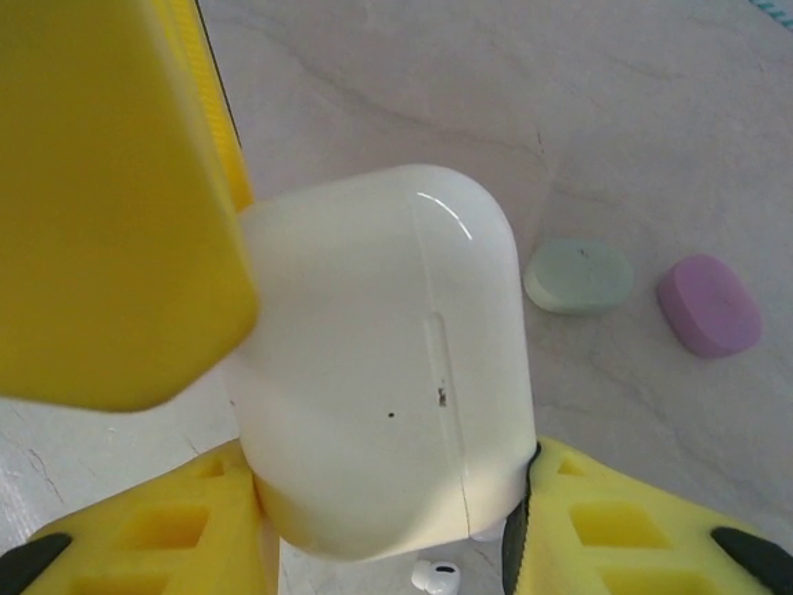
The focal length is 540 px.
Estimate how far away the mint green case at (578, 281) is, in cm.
31.3
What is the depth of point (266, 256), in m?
0.07
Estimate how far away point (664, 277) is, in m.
0.33
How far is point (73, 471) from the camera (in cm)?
26.5
